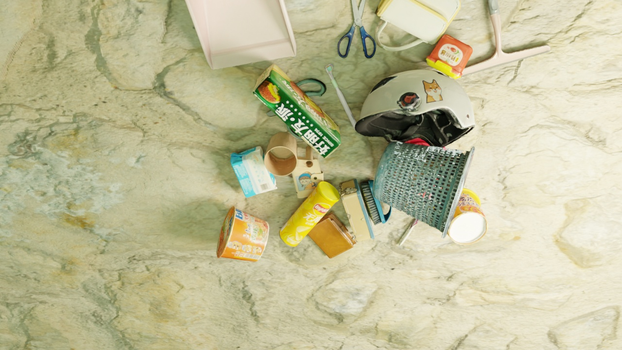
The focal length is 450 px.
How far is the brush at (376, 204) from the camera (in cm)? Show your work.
Edge pixels: (361, 181), (385, 222)
Physical size parallel to the image plane ~ 13.4 cm
Apparent size = sqrt((385 - 361)**2 + (222 - 181)**2) = 48 px
Depth = focal length * physical size / apparent size = 450 * 13.4 / 48 = 125.6 cm
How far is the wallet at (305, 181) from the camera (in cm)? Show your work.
Edge pixels: (303, 159), (303, 198)
Physical size parallel to the image plane ~ 10.8 cm
Apparent size = 198 - 159 = 39 px
Depth = focal length * physical size / apparent size = 450 * 10.8 / 39 = 124.6 cm
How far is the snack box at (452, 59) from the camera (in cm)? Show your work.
Edge pixels: (434, 47), (466, 64)
Physical size parallel to the image plane ~ 8.6 cm
Apparent size = sqrt((466 - 434)**2 + (64 - 47)**2) = 36 px
Depth = focal length * physical size / apparent size = 450 * 8.6 / 36 = 107.5 cm
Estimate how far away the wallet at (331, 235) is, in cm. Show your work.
Edge pixels: (322, 217), (351, 248)
Physical size parallel to the image plane ~ 12.4 cm
Apparent size = sqrt((351 - 322)**2 + (248 - 217)**2) = 42 px
Depth = focal length * physical size / apparent size = 450 * 12.4 / 42 = 132.9 cm
